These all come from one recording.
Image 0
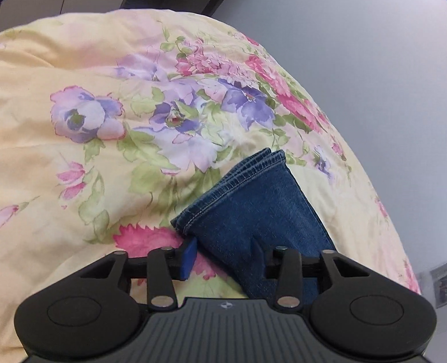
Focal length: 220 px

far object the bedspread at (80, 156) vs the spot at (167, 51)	The spot at (167, 51)
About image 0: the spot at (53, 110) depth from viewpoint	13.0 centimeters
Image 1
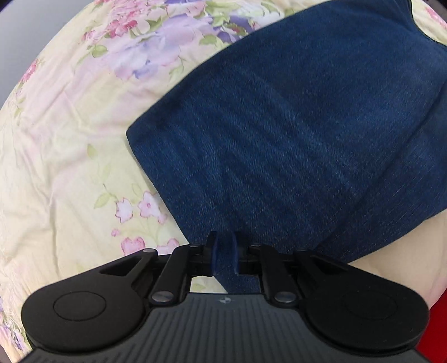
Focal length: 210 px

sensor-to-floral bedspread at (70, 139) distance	21.6 centimeters
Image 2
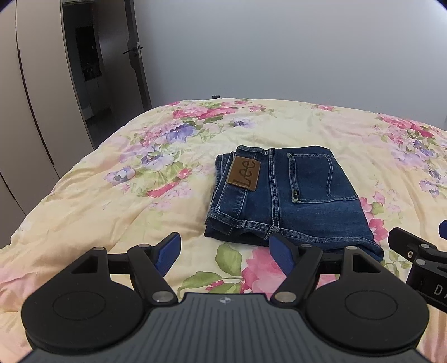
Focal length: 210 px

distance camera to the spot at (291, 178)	37.1 centimeters
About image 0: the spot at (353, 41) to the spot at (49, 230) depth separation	103.3 centimeters
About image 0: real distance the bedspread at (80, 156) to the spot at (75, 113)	4.3 centimeters
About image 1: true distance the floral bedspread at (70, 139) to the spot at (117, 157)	9.3 centimeters
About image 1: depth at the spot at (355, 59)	16.8 centimeters
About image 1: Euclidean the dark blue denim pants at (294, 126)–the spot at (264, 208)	7.6 centimeters
